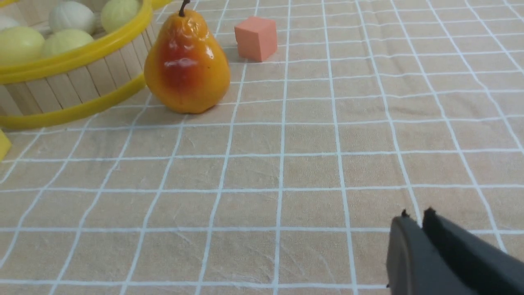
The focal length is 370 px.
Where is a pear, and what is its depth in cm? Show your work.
Position in the image: (186, 66)
Edges: (159, 32), (216, 104)
Apparent size = sqrt((216 - 159)**2 + (104 - 32)**2) = 92 px
Actual size ~ 8.0 cm
Depth = focal length * actual size / apparent size = 370 * 8.0 / 92 = 32.2 cm
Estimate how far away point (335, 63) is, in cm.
38.4
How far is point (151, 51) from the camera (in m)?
0.337
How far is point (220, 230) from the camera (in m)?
0.258
